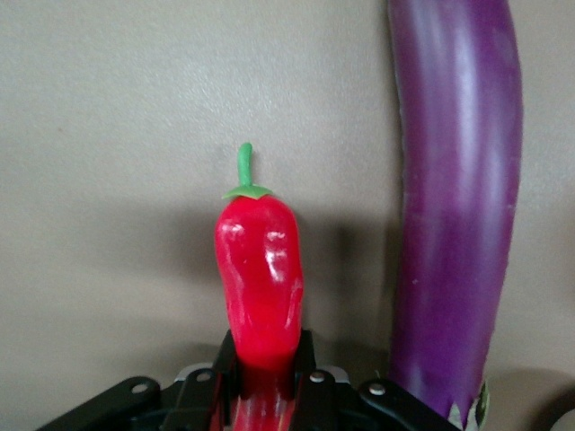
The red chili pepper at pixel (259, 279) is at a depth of 12 centimeters.
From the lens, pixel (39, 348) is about 15 centimeters away.
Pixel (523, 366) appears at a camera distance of 16 centimeters.
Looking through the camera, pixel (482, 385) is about 15 centimeters away.
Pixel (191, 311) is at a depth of 15 centimeters.
